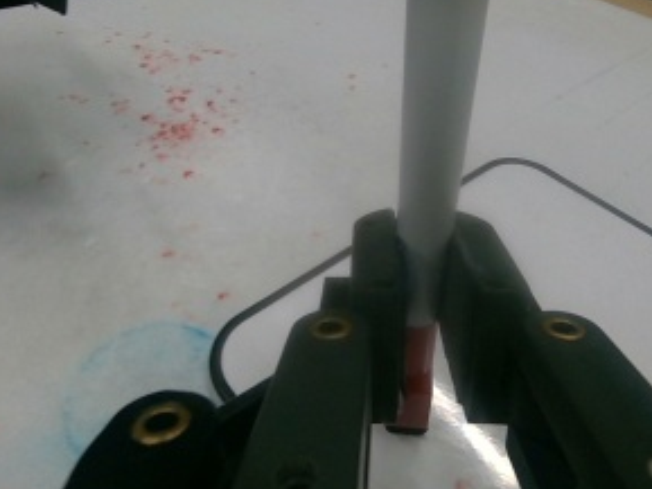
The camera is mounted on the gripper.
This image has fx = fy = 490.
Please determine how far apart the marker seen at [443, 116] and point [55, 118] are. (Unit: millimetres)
226 millimetres
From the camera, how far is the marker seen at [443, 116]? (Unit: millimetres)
72 millimetres
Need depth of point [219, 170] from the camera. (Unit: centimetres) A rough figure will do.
21 centimetres
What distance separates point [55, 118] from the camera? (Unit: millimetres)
242 millimetres
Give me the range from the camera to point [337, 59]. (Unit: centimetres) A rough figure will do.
28 centimetres
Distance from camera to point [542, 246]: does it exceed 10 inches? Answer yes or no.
no
